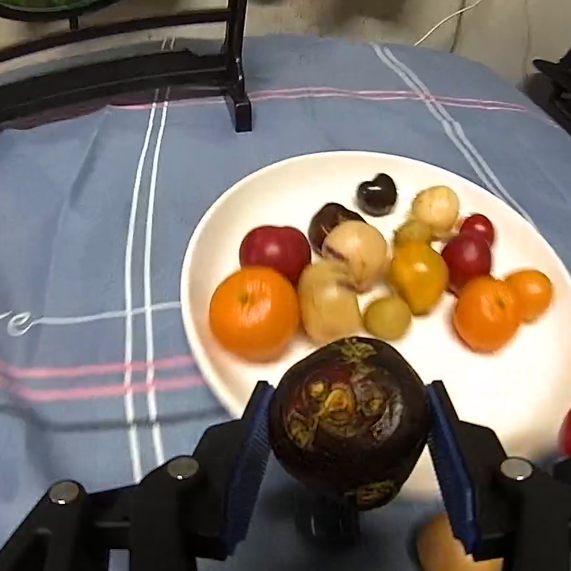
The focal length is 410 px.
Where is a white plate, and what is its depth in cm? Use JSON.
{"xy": [521, 390], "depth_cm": 23.5}
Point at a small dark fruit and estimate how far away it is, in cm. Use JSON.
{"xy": [375, 196], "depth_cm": 30.3}
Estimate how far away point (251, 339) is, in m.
0.20
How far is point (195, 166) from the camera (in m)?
0.33
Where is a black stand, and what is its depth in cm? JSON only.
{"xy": [111, 84], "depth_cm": 34.6}
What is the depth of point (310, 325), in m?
0.21
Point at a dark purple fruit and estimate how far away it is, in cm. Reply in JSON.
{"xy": [349, 411], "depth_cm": 10.2}
